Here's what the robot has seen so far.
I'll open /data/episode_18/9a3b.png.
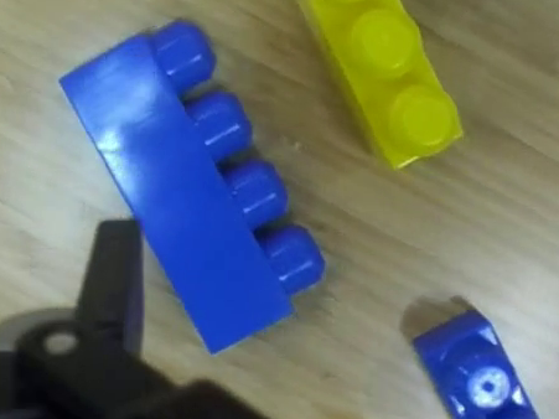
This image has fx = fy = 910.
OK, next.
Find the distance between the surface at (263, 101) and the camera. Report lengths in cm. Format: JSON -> {"answer_cm": 38.4}
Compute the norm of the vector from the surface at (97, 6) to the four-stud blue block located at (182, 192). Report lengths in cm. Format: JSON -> {"answer_cm": 8.7}
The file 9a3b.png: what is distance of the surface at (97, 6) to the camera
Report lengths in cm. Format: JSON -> {"answer_cm": 37.0}
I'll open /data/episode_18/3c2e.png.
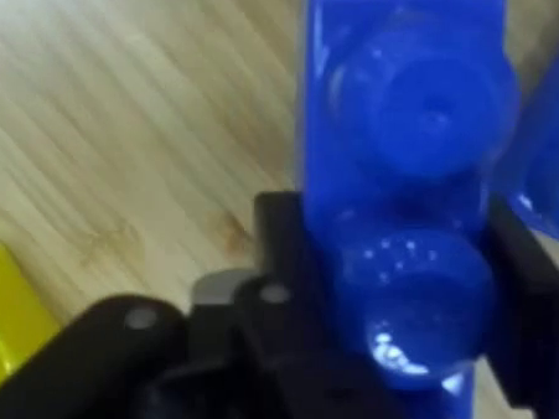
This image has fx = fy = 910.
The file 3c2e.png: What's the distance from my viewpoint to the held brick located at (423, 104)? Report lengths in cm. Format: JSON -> {"answer_cm": 13.0}
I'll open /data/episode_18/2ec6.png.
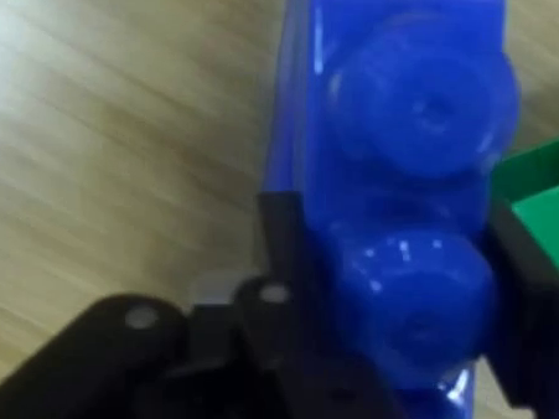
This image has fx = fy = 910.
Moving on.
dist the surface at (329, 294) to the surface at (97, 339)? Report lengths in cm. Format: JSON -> {"answer_cm": 4.3}
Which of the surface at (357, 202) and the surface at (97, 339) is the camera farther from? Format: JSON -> {"answer": "surface at (357, 202)"}
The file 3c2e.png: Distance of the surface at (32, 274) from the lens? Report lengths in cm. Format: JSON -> {"answer_cm": 25.0}
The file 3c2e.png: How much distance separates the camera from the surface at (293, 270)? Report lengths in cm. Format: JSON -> {"answer_cm": 13.6}
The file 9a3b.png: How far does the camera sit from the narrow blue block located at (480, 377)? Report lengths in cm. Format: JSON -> {"answer_cm": 37.4}
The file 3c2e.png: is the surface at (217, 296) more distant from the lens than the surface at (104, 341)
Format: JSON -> {"answer": true}
